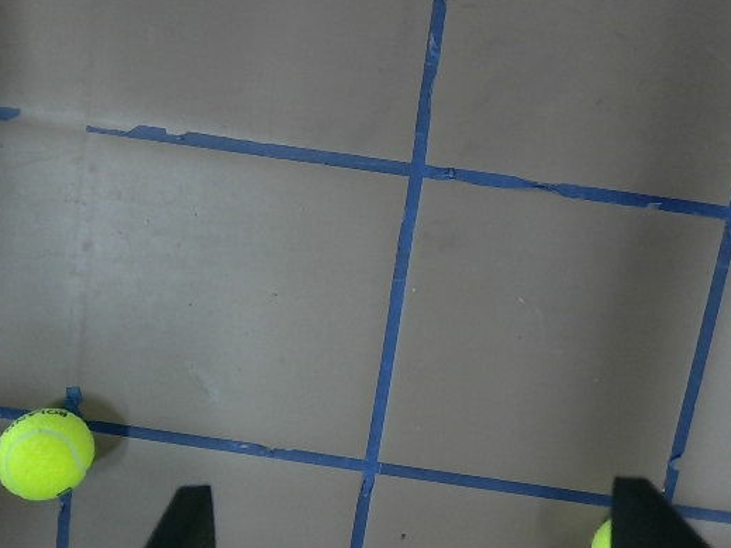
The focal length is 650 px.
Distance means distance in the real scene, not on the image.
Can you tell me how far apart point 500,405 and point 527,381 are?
28 mm

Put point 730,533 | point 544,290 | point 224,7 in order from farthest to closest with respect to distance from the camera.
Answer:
point 730,533, point 544,290, point 224,7

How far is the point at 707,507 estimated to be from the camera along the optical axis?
528 millimetres

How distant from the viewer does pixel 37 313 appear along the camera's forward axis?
1.692ft

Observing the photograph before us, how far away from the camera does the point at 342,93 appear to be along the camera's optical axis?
476 millimetres

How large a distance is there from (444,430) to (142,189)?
0.301 metres

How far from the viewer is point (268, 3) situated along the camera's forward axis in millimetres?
466

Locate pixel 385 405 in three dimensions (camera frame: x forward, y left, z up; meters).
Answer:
(0.521, -0.016, -0.104)

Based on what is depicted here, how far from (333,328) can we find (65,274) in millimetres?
214

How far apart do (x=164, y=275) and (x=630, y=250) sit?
35.7cm

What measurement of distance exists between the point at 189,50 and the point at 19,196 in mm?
175

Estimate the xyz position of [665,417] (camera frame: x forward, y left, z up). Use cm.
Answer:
(51.5, -23.6, -11.3)

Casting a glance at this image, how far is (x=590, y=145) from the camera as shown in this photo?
0.477 meters

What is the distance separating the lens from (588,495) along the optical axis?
20.85 inches

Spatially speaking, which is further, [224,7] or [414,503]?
[414,503]

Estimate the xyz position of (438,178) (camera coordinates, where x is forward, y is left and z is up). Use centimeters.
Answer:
(48.5, -5.5, 7.2)

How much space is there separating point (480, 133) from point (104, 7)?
0.291m

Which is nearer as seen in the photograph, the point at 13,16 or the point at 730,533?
the point at 13,16

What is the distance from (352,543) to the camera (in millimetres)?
544

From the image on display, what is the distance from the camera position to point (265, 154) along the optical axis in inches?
19.15

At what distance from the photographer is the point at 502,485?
0.530 meters

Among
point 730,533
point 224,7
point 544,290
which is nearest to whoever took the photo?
point 224,7
